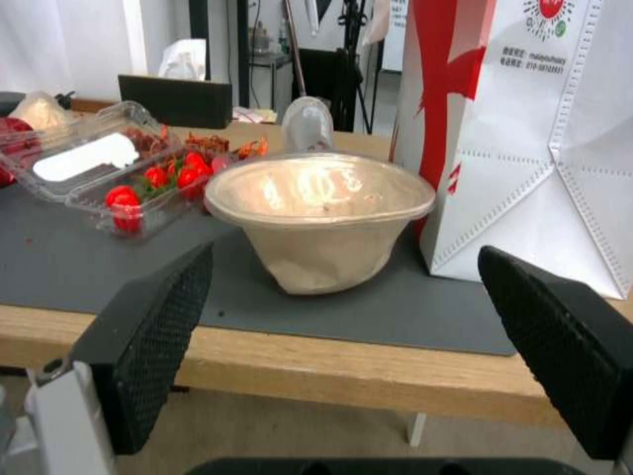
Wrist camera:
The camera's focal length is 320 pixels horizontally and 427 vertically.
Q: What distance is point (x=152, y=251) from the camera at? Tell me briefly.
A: Approximately 322 mm.
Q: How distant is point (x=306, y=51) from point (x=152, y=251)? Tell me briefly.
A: ~2611 mm
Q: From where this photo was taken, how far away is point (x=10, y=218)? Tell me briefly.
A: Close to 348 mm.
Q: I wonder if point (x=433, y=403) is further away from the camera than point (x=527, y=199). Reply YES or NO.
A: NO.
